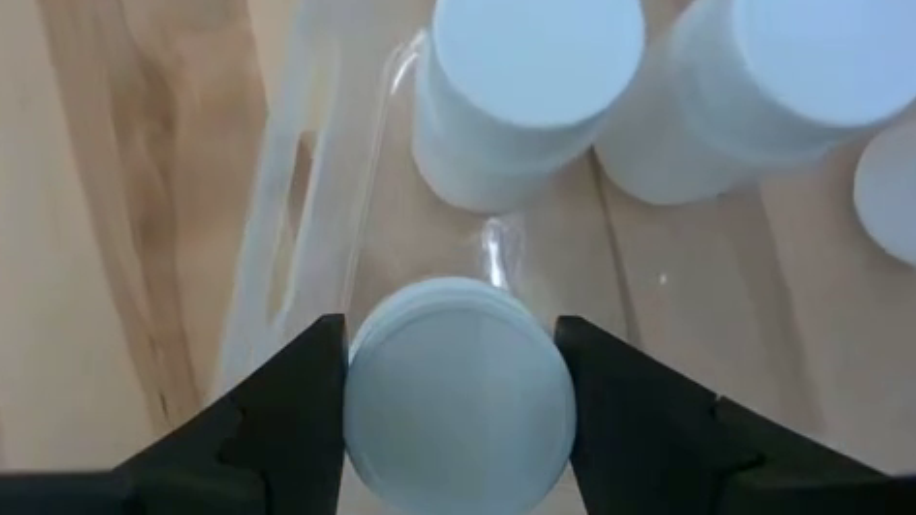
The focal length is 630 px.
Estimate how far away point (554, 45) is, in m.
0.082
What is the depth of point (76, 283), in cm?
15.3
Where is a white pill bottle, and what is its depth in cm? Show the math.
Position in the image: (461, 401)
Edge pixels: (345, 404), (574, 404)
Size in the image = 574 - 345 = 229 px
True size ~ 3.1 cm
Depth = focal length * true size / size in the image = 630 * 3.1 / 229 = 8.5 cm
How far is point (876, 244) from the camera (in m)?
0.148
